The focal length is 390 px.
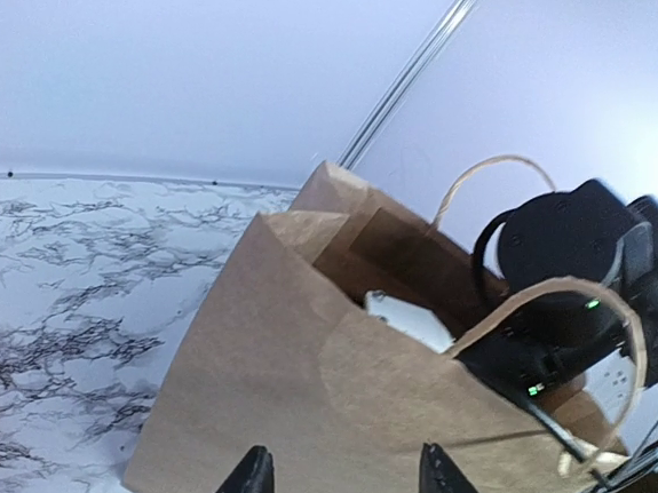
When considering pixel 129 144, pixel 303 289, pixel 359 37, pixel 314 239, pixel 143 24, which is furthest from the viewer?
pixel 359 37

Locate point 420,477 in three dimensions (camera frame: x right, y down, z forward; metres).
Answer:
(0.024, 0.061, 0.088)

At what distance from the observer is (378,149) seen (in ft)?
3.14

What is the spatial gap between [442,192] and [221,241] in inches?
19.85

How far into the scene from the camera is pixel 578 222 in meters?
0.14

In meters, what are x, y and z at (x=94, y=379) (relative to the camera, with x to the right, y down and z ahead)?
(-0.244, 0.134, 0.333)

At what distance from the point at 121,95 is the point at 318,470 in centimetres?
58.8

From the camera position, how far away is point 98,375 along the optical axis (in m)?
0.34

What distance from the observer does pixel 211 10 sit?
19.92 inches

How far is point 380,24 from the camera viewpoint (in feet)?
2.36

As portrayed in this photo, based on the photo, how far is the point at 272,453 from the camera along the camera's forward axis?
0.19 meters

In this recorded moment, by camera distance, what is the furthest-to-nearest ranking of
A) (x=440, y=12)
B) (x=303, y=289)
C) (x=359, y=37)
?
(x=440, y=12), (x=359, y=37), (x=303, y=289)

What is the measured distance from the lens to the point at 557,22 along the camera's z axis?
639 millimetres

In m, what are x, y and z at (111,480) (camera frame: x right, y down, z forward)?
(-0.200, 0.209, 0.267)

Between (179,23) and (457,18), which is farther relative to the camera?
(457,18)

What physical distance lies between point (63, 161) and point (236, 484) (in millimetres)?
648

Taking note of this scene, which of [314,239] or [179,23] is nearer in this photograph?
[314,239]

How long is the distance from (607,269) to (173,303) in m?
0.47

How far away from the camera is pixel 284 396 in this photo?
16.2 cm

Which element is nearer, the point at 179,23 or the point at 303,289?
the point at 303,289

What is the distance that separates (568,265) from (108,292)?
471mm

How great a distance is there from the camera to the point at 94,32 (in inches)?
16.45

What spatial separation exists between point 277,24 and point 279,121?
221 millimetres
